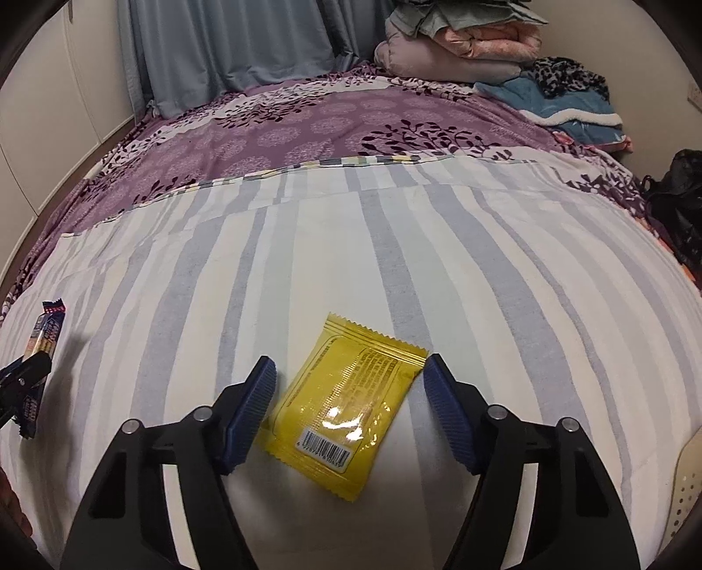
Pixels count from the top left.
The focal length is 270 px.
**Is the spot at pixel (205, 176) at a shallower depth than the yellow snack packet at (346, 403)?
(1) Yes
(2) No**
2

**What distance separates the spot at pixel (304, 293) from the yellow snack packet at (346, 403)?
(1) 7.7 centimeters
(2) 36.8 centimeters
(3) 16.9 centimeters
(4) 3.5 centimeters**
1

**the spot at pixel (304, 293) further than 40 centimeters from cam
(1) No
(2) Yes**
1

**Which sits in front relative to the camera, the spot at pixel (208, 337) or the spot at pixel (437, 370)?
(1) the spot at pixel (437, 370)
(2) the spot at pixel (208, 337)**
1

